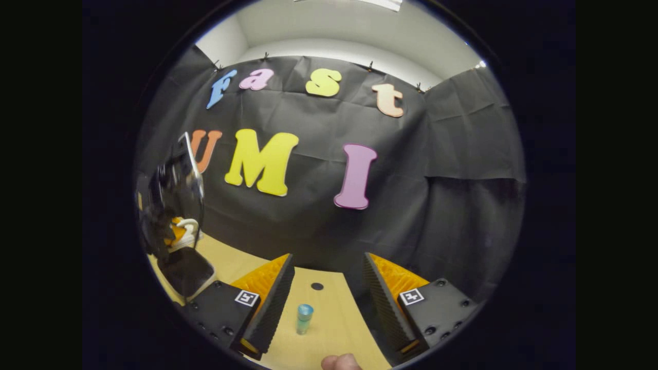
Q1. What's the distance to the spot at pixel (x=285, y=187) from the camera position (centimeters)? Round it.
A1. 75 centimeters

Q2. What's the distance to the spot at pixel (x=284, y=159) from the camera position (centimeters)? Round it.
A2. 73 centimeters

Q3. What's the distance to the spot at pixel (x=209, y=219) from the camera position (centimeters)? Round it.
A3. 73 centimeters

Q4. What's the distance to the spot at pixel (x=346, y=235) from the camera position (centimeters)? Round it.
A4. 79 centimeters

